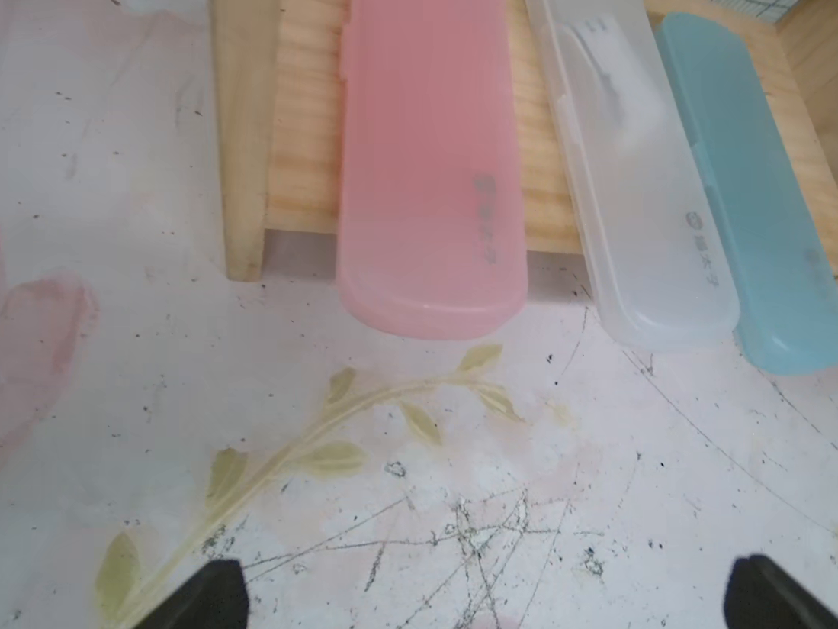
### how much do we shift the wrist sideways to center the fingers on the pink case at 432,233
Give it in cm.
2.1 centimeters to the left

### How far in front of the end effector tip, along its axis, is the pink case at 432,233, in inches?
approx. 4.9 inches

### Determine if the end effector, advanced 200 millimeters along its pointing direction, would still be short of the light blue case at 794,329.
no

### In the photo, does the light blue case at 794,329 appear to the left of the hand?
no

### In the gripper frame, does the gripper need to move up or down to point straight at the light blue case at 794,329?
down

